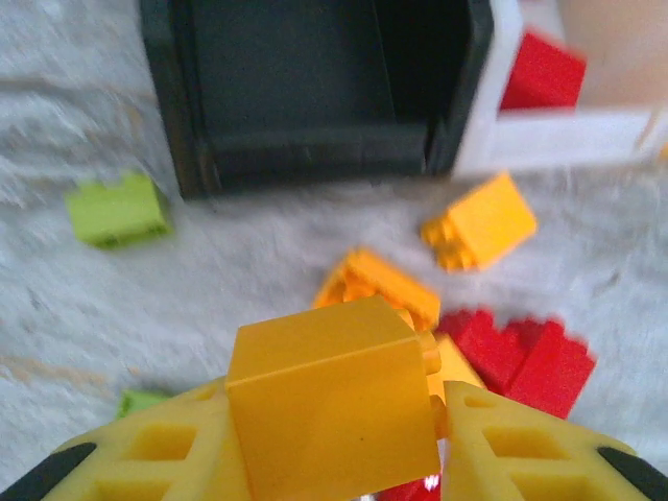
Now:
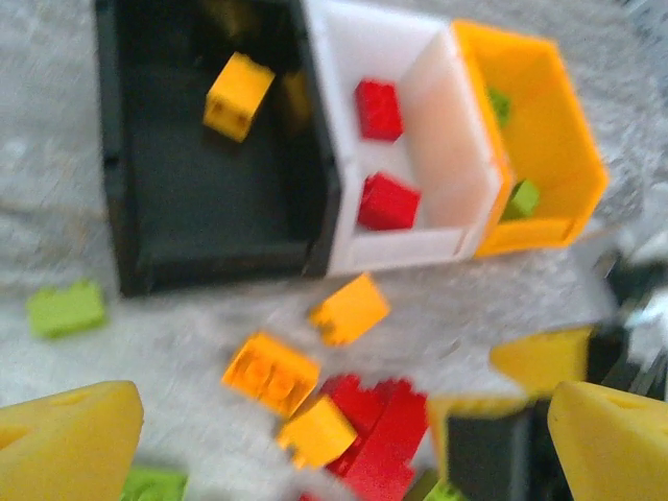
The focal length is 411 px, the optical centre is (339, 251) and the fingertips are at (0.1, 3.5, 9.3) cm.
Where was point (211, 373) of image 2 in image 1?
[299, 297]
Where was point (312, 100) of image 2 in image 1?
out of view
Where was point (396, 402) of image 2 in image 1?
[544, 348]
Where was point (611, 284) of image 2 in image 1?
out of view
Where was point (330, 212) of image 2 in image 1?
[470, 71]
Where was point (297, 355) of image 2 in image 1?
[410, 280]
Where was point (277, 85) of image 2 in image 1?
out of view
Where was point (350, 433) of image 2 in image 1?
[481, 385]
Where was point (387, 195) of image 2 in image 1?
[539, 62]
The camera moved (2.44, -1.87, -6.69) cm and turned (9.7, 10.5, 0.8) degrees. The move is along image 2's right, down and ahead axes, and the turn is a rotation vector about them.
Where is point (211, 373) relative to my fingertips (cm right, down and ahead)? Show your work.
In image 1: (299, 297)
Lens distortion: small
Without the rotation = (299, 297) rotated by (-9.7, -10.5, -0.8) degrees = (219, 374)
Disparity in x = 219 - 211 = 8 px, too small to triangulate
Depth by eye ≈ 25.1 cm
Right of the camera = (x - centre x) * depth / focal length = (211 - 339) * 25.1 / 411 = -7.8 cm
Down from the camera = (y - centre y) * depth / focal length = (373 - 251) * 25.1 / 411 = 7.5 cm
From the fingertips = (right, down, depth) - fingertips = (-7.8, 7.5, 25.1) - (0.1, 3.5, 9.3) = (-7.9, 4.0, 15.8) cm
Would closing now pinch that exact spot? no
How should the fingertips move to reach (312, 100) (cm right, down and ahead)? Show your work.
In image 1: out of view, so can't triangulate
Depth by eye ≈ 24.3 cm
Right of the camera = (x - centre x) * depth / focal length = (312 - 339) * 24.3 / 411 = -1.6 cm
Down from the camera = (y - centre y) * depth / focal length = (100 - 251) * 24.3 / 411 = -8.9 cm
From the fingertips = (right, down, depth) - fingertips = (-1.6, -8.9, 24.3) - (0.1, 3.5, 9.3) = (-1.7, -12.4, 15.0) cm
Would closing now pinch that exact spot? no
